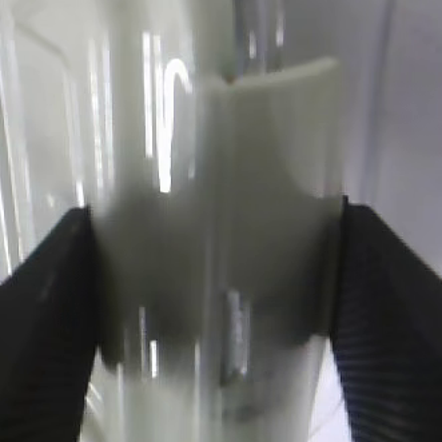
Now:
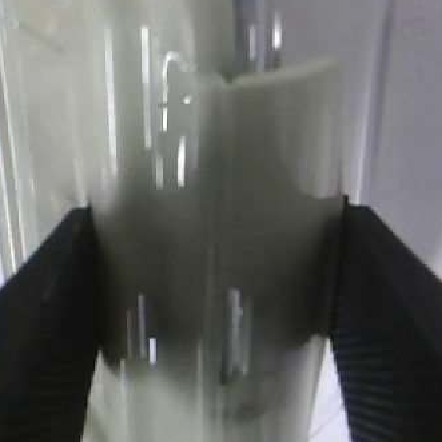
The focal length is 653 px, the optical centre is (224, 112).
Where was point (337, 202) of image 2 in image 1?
on the gripper
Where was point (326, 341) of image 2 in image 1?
on the gripper
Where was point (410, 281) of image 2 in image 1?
on the gripper
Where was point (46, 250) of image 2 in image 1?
on the gripper
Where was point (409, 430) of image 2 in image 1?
on the gripper
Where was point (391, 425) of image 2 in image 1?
on the gripper
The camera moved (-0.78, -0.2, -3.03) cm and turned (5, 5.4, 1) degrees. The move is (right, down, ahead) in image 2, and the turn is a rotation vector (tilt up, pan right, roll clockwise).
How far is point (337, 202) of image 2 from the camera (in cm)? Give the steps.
Same point in image 1: it moves with the camera, so can't triangulate
Depth ≈ 10.4 cm
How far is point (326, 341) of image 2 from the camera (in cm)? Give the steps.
Same point in image 1: it moves with the camera, so can't triangulate
Depth ≈ 11.3 cm
